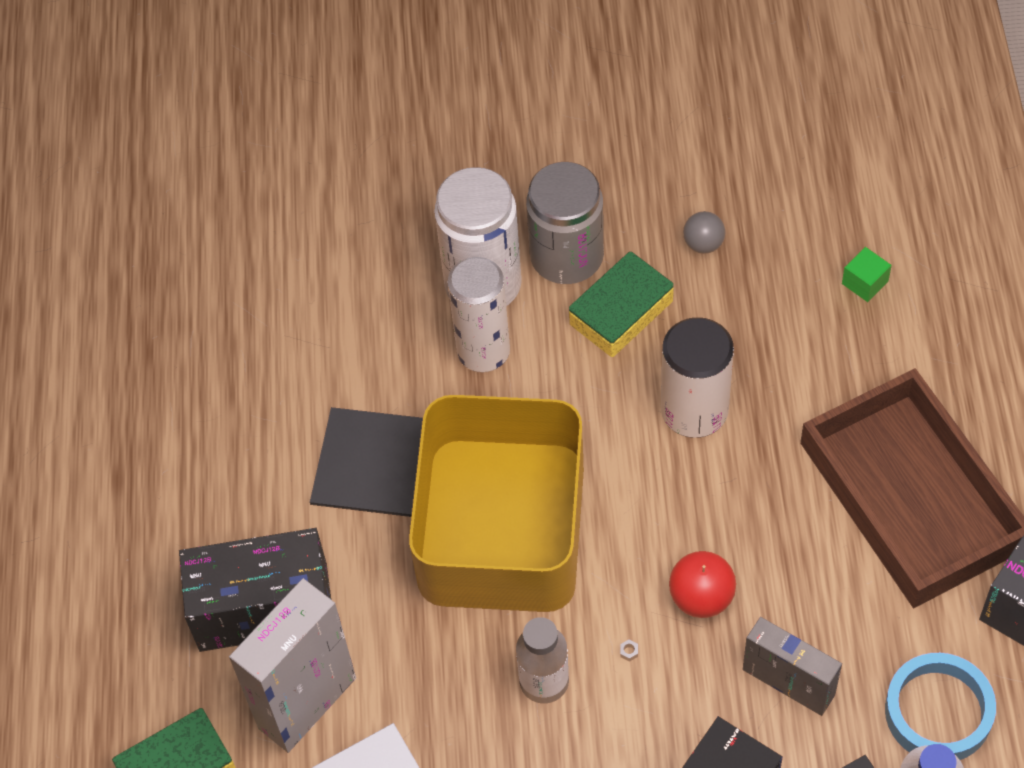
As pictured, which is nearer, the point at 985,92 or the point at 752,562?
the point at 752,562

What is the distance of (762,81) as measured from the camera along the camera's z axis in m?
2.288

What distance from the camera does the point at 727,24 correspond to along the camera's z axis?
2.329 metres

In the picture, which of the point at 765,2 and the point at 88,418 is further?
the point at 765,2

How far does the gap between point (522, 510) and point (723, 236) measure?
1.172ft

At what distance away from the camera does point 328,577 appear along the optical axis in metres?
2.015

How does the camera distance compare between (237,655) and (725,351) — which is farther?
(725,351)

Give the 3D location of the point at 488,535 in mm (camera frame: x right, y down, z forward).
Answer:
(-22, 143, 2029)

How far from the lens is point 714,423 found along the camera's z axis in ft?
6.745

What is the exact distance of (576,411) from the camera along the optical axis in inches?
78.49

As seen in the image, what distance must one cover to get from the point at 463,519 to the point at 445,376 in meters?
0.161

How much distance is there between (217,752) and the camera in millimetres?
1903

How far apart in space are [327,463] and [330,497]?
3.7 cm

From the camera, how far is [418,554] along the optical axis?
199.0cm

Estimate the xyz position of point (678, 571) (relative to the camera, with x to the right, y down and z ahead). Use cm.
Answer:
(15.2, 17.1, 195.2)

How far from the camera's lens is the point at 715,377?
1.978m

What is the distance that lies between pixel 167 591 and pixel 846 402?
0.667 m
